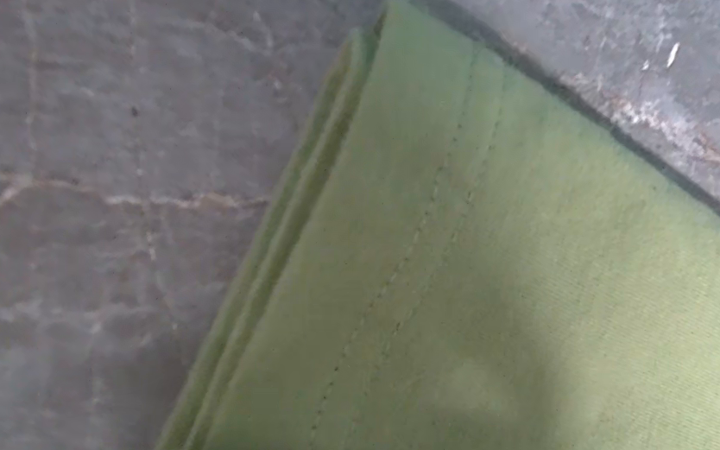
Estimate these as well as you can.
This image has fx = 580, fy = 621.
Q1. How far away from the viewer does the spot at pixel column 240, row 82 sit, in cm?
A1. 10.3 cm.

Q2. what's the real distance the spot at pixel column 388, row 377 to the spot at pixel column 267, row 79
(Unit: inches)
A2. 2.0 in.

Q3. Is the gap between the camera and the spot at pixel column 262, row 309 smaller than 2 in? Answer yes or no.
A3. No.

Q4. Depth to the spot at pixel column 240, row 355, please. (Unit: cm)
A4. 9.7 cm.

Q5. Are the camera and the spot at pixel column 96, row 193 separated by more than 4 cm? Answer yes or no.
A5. Yes.

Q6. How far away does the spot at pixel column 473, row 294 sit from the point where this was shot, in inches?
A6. 4.1 in.

